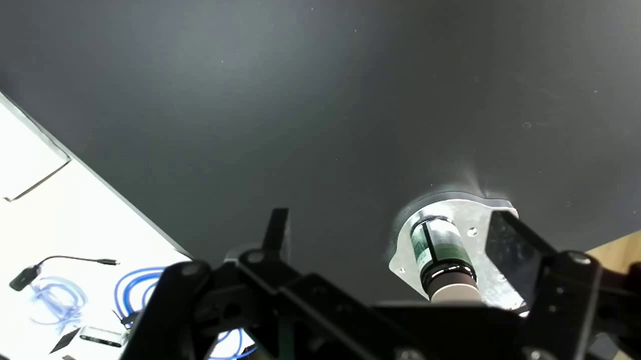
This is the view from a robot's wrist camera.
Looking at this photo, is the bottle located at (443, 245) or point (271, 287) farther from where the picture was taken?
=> The bottle located at (443, 245).
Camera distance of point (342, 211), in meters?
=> 0.518 meters.
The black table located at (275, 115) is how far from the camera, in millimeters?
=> 449 millimeters.
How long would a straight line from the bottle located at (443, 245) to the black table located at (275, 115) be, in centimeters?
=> 25.7 centimeters.
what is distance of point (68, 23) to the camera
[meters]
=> 0.407 meters.
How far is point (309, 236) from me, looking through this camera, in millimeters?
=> 545 millimeters.
